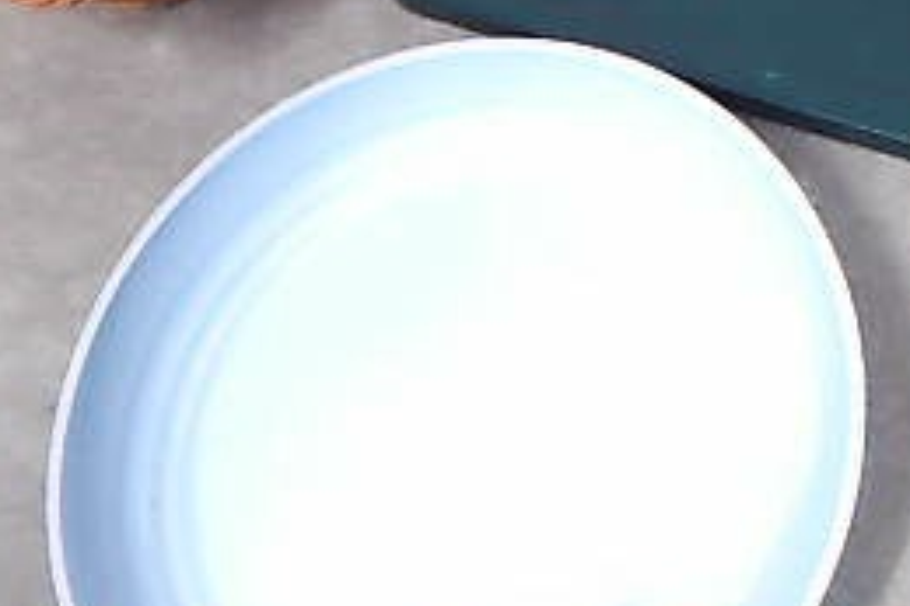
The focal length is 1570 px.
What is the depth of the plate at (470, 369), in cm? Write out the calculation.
Actual size ~ 19.6 cm
Opposite edges: (69, 383), (850, 507)
Size in pixels = sqrt((850 - 69)**2 + (507 - 383)**2) = 791 px
Depth = focal length * actual size / size in pixels = 1570 * 19.6 / 791 = 38.9 cm
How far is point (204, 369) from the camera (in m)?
0.419
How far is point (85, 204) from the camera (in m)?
0.450
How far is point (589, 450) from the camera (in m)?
0.378
